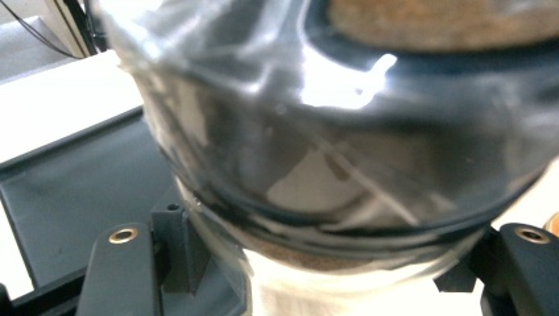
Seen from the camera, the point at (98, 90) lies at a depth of 29.2 cm.
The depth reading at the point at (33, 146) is 24.3 cm.
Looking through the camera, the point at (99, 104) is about 27.9 cm away.
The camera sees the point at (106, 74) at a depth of 30.8 cm.
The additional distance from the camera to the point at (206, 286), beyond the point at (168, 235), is 11.4 cm.
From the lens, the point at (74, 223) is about 20.5 cm away.
